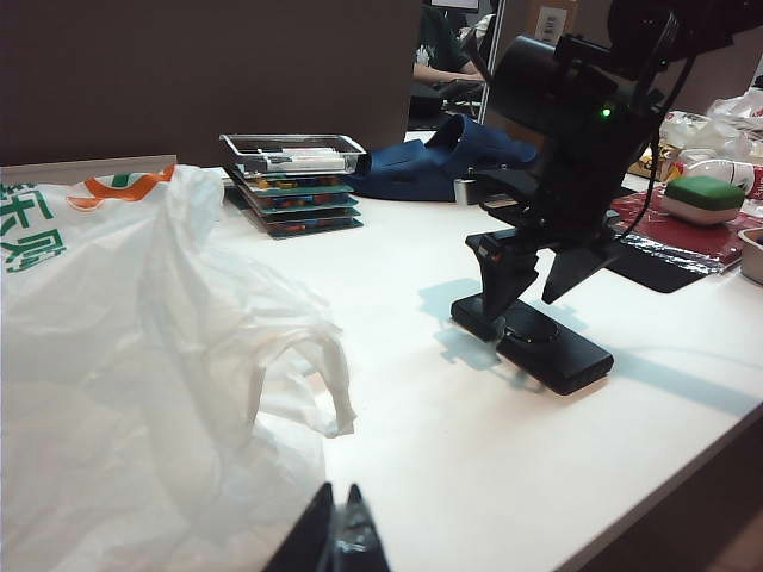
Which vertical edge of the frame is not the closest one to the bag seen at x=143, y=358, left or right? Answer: Right
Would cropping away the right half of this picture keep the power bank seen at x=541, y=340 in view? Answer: No
